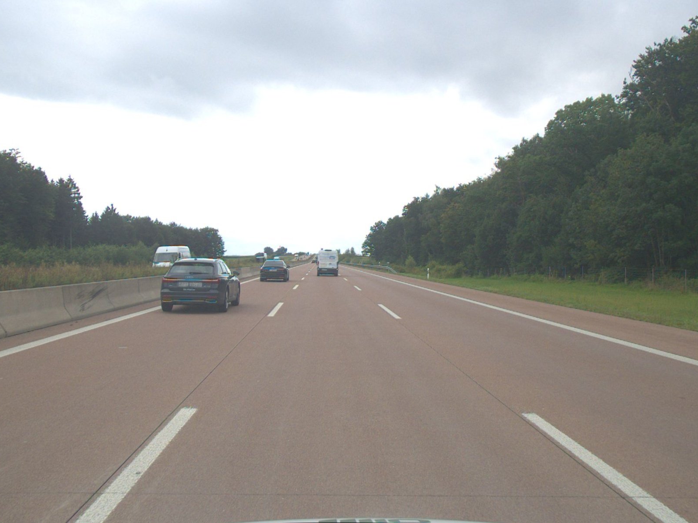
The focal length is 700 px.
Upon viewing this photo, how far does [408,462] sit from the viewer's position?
215 inches

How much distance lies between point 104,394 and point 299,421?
2.50m

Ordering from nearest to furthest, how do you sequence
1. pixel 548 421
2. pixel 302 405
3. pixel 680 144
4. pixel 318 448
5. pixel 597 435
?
pixel 318 448, pixel 597 435, pixel 548 421, pixel 302 405, pixel 680 144

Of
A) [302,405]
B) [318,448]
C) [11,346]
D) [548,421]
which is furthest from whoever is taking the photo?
[11,346]

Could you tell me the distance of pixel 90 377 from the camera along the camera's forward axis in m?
9.00

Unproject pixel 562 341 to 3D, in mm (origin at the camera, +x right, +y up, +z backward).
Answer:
(4176, -1505, -13877)

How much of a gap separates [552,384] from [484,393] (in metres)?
1.23

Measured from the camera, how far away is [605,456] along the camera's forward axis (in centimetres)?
572

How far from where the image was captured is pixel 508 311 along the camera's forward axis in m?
22.5

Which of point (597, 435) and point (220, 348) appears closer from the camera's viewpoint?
point (597, 435)

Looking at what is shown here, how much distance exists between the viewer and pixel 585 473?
205 inches

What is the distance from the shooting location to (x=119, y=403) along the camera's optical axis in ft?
24.5

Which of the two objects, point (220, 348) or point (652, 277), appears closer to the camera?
point (220, 348)

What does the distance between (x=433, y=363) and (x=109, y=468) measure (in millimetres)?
6386

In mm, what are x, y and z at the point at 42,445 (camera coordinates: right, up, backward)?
(-2513, -1435, -5733)

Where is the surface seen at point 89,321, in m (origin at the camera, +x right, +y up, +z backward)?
(-6.28, -1.38, -16.93)

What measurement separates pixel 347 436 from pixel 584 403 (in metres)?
3.12

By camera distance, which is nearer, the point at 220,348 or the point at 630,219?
the point at 220,348

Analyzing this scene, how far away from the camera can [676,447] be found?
603cm

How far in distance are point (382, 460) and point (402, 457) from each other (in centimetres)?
15

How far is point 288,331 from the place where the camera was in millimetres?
15182

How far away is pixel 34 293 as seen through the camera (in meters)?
14.9

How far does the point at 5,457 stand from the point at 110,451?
76 centimetres
